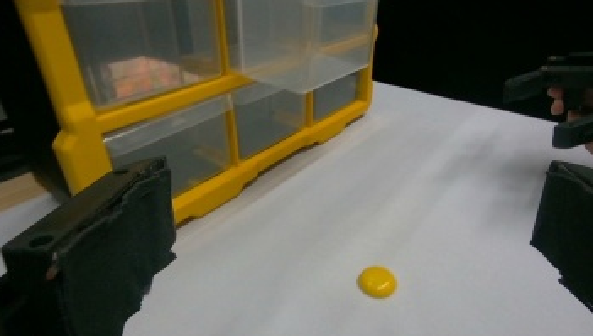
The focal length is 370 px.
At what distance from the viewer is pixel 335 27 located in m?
0.294

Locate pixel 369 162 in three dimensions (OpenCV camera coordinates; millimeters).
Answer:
(88, -6, 436)

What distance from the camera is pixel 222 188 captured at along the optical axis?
1.182ft

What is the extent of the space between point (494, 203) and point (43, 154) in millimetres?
411

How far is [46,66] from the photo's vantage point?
0.739 ft

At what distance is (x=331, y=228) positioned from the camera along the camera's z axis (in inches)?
13.23

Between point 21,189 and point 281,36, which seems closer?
point 281,36

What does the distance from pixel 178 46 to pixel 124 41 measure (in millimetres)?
41

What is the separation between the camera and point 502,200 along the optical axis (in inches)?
14.48

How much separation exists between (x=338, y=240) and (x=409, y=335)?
10.0 cm

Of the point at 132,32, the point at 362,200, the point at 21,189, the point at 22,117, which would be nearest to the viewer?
the point at 132,32

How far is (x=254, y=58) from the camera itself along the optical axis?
12.17 inches

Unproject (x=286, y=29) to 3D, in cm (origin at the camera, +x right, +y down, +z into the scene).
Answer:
(-0.7, -10.5, 27.6)

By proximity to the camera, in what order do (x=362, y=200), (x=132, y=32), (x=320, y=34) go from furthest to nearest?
(x=362, y=200) → (x=320, y=34) → (x=132, y=32)

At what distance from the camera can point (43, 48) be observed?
21.9 cm

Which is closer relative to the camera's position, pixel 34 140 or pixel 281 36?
pixel 281 36

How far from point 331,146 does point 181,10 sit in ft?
0.827

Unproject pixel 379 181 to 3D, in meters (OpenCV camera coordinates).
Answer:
(0.092, 0.015, 0.401)

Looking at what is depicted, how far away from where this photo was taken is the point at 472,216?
34.5 centimetres

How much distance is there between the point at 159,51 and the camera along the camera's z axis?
277mm

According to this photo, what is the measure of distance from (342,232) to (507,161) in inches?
9.74

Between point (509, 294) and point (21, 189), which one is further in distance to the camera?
point (21, 189)

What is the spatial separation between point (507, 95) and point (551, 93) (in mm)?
49
